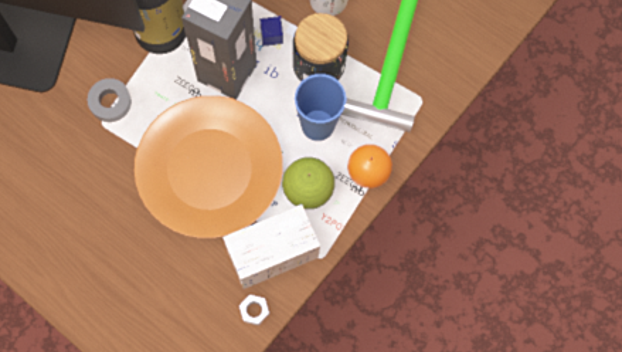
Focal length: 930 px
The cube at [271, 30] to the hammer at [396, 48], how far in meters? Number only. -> 0.20
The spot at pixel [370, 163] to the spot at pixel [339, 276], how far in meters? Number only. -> 0.79
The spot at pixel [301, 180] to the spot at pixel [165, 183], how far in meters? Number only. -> 0.22
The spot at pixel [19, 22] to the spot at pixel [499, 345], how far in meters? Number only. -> 1.25
